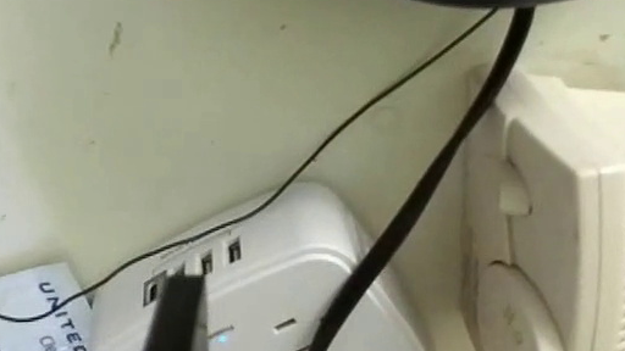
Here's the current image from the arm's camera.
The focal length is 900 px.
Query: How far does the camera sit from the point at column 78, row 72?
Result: Its depth is about 26.9 cm.
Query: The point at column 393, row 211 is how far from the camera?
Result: The point at column 393, row 211 sits about 30.9 cm away.
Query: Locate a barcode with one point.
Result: I don't see the barcode anywhere in the frame.
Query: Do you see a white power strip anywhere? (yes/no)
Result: yes
